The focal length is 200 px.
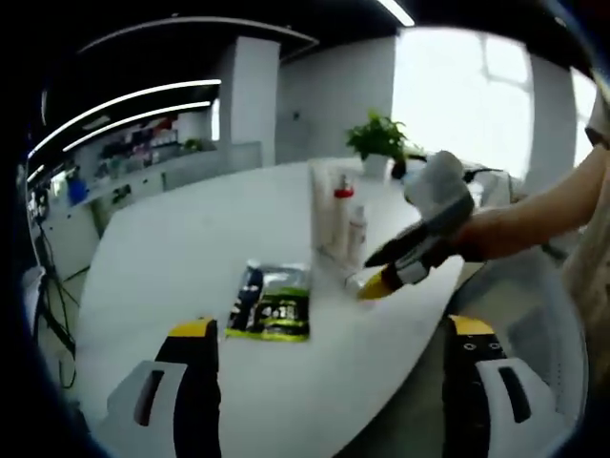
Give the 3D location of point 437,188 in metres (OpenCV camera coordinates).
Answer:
(0.113, -0.046, 0.176)

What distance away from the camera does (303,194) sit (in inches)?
28.76

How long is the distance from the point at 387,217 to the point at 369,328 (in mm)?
395

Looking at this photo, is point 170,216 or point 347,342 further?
point 170,216

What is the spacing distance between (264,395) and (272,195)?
25.65 inches

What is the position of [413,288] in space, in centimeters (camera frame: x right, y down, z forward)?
(15.3, 9.3, 31.8)

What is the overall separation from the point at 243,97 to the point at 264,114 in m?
0.420

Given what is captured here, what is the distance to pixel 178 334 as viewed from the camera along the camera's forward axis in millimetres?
72

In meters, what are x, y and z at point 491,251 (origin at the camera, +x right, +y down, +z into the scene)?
(0.183, 0.019, 0.166)

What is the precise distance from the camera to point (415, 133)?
2.002 meters

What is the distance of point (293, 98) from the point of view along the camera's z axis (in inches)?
111.12

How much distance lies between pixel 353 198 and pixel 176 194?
0.862 meters

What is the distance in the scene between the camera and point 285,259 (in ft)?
1.255

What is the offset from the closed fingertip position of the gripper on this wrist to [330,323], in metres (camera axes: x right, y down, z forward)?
(0.010, 0.071, 0.133)

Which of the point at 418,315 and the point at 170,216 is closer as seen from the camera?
the point at 418,315

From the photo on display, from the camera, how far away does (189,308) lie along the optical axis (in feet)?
0.815

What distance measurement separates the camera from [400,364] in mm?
197

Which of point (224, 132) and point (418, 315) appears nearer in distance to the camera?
point (418, 315)

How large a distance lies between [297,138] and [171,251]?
10.476ft

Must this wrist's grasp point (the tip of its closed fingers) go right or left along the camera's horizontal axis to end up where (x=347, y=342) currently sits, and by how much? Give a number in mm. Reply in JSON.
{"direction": "right", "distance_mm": 32}

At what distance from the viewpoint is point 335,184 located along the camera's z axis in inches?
13.23

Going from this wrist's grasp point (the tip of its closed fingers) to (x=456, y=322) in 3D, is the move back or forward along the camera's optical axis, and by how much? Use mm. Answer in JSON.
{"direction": "back", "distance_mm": 39}

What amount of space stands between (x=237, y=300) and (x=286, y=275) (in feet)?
0.310

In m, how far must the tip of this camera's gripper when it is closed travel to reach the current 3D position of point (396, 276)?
0.133

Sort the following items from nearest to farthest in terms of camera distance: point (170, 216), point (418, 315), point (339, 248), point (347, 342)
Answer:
point (347, 342) < point (418, 315) < point (339, 248) < point (170, 216)

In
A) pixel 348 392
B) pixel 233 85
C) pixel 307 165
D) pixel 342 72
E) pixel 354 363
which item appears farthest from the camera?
pixel 342 72

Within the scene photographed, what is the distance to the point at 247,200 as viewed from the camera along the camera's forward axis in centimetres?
65.7
